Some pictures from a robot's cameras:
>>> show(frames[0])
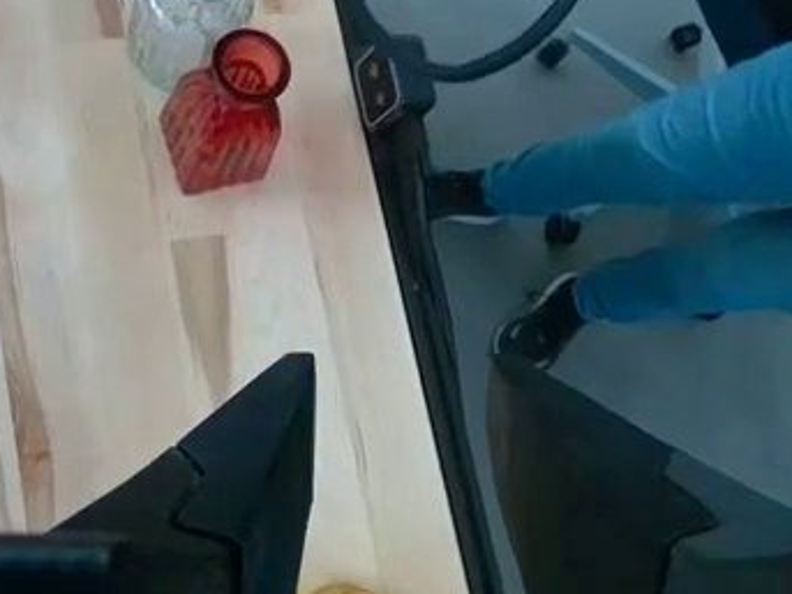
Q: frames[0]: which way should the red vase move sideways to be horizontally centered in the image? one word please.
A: Right.
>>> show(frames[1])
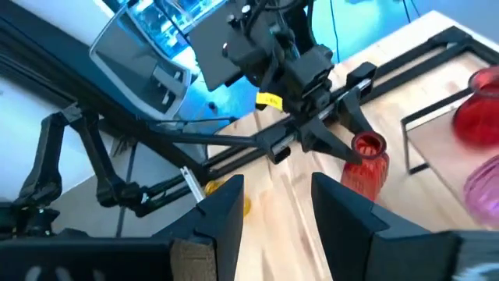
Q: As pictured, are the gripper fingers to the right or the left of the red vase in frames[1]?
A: Left.
